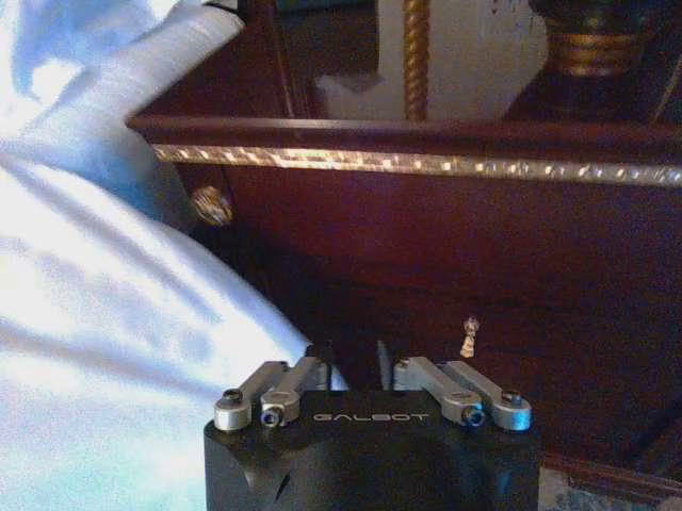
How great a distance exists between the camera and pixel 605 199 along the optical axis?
0.949 feet

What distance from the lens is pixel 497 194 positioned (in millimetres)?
309
